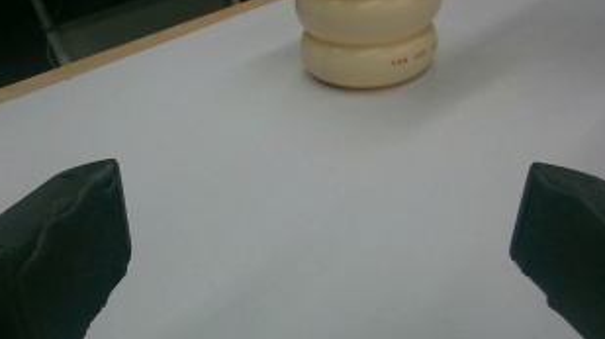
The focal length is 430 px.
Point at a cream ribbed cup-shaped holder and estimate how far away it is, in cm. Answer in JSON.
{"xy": [369, 4], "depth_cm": 27.1}
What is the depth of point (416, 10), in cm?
27.5
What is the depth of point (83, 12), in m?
1.598
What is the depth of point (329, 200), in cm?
22.6
